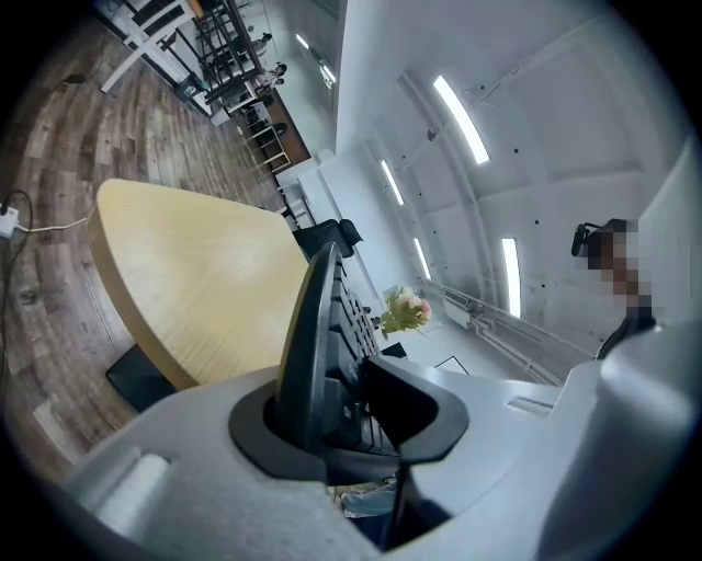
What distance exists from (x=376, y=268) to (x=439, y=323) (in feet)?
8.390

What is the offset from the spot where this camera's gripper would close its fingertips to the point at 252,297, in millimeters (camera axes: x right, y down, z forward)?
(-141, -27, 96)

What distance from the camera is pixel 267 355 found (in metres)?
0.176

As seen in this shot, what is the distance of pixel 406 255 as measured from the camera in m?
5.346

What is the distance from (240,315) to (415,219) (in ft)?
16.298

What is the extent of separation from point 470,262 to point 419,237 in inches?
67.53

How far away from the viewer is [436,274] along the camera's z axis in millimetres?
4833

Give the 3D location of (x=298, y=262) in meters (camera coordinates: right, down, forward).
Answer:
(-0.172, -0.053, 0.534)

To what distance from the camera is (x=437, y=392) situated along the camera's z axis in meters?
0.059

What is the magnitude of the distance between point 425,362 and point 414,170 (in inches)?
189.19

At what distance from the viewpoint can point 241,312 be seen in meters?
0.169

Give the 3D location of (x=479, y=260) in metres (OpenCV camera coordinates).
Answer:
(2.700, -0.383, 2.956)

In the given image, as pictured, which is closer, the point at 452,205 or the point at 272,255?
the point at 272,255

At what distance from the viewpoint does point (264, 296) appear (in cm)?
23.9

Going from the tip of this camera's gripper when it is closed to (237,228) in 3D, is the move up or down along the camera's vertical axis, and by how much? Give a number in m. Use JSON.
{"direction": "up", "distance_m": 0.137}

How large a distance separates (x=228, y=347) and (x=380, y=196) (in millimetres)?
5614

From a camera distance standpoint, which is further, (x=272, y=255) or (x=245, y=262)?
(x=272, y=255)

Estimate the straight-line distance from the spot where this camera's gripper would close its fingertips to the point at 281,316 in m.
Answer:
0.196

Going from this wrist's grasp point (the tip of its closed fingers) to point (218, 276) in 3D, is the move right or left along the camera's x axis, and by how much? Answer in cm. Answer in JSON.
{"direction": "left", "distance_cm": 15.4}

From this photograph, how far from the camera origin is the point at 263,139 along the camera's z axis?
4.145 metres

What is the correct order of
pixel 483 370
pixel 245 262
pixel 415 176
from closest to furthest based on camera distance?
pixel 245 262 → pixel 483 370 → pixel 415 176

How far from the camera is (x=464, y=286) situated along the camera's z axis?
378.6cm

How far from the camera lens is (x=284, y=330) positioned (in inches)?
9.76

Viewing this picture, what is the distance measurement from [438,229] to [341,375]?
15.174 feet

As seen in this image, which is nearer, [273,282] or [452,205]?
[273,282]

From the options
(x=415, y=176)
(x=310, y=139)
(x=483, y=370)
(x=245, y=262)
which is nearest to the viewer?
(x=245, y=262)

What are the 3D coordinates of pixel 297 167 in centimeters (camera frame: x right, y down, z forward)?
(-174.1, -366.5, 470.8)
